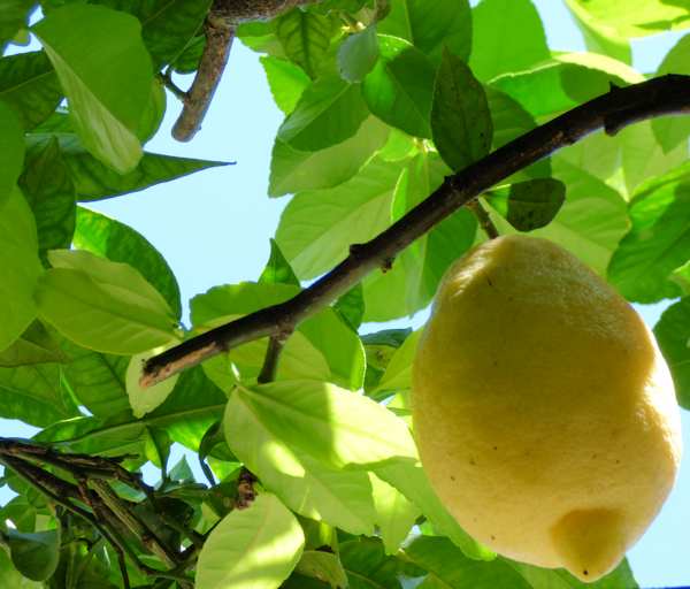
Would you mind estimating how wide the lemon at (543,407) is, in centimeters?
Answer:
Somewhere near 8.6 centimeters.
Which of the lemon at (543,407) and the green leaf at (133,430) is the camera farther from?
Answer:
The green leaf.
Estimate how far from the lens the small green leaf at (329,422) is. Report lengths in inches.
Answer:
21.8 inches or so.
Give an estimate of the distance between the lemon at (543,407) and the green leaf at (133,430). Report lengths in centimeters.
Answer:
It's about 27.1 centimeters.
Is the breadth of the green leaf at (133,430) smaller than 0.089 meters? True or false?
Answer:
True.
